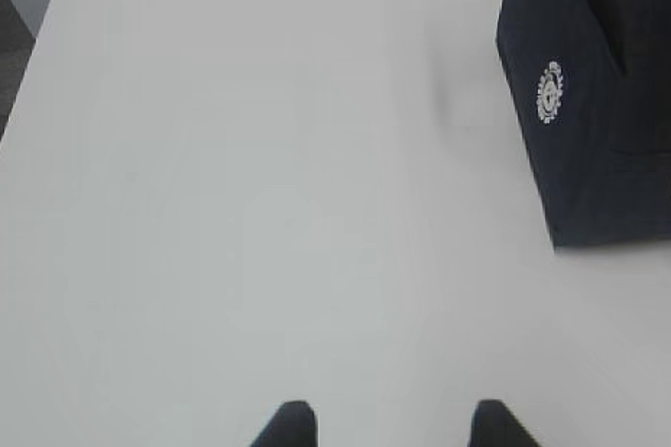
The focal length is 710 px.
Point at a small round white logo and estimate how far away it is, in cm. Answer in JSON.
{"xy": [553, 81], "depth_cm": 34.1}
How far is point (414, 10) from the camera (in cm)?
50.6
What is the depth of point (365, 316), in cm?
34.7
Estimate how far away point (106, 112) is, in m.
0.46
